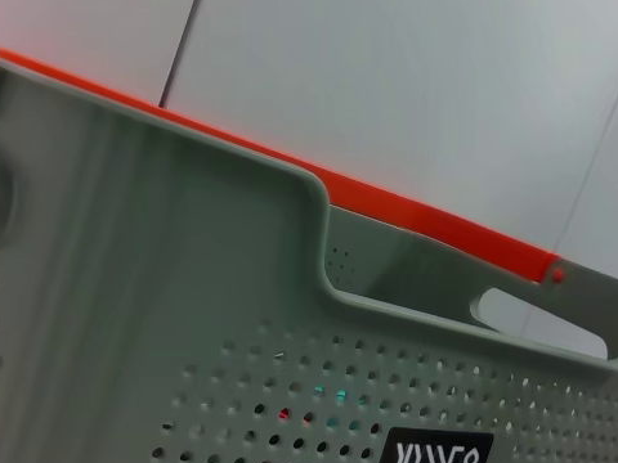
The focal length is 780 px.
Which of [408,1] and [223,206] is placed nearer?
[223,206]

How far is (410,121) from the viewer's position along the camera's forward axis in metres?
0.601

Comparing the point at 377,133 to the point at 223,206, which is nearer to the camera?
the point at 223,206

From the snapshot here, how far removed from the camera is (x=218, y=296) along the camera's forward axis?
259 millimetres

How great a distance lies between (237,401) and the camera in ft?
0.899

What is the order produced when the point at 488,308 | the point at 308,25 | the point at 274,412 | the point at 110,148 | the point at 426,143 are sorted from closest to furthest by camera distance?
the point at 110,148
the point at 274,412
the point at 308,25
the point at 426,143
the point at 488,308

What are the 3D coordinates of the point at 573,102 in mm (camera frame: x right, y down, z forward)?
(232, -114, 692)

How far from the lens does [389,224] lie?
23.24 inches

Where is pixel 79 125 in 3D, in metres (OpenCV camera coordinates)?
(-0.073, -0.034, 0.249)

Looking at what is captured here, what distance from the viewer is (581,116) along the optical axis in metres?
0.702

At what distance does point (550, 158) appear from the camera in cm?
69.5

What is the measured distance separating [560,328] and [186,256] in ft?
1.926

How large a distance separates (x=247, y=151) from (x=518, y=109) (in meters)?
0.465

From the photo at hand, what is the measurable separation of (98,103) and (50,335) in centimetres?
7.7

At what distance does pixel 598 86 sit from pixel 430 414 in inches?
19.12

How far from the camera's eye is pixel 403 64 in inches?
23.03

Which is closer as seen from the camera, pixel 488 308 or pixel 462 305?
pixel 462 305

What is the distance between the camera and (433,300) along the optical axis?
0.586 meters

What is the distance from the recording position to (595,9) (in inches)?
26.66

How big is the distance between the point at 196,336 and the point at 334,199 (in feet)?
1.034

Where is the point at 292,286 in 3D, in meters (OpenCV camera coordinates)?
(-0.006, 0.019, 0.269)

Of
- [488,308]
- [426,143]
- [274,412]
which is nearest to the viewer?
[274,412]

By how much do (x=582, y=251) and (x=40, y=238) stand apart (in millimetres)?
598
